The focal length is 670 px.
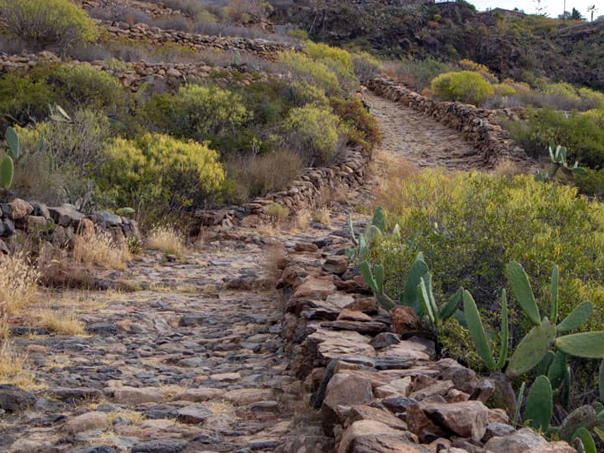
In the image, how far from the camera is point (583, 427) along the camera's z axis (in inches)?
126

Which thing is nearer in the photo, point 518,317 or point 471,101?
point 518,317

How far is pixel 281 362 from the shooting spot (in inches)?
195

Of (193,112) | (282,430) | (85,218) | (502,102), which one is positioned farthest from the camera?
(502,102)

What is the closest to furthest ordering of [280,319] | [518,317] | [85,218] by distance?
[518,317], [280,319], [85,218]

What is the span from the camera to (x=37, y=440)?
339cm

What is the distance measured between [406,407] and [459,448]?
0.38 meters

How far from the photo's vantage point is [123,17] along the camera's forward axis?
946 inches

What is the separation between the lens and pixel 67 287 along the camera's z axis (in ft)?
23.1

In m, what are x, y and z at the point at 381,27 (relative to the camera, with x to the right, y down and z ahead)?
(5.12, -12.85, 42.53)

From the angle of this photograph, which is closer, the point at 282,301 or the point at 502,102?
the point at 282,301

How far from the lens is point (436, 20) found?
145 ft

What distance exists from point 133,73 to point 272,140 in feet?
14.4

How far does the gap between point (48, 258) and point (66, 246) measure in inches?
19.6

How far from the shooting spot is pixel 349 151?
51.5ft

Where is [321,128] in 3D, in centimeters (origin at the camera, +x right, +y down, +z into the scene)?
(42, -212, 1439)

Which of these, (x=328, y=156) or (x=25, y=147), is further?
(x=328, y=156)

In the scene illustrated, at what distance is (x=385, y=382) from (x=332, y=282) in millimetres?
2665

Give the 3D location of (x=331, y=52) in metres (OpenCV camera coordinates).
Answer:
(1.19, -6.89, 26.23)

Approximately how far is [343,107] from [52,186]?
33.7 ft

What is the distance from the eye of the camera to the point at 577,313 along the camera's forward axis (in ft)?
12.5

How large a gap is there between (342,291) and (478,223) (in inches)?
53.1

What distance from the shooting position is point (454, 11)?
4570 cm
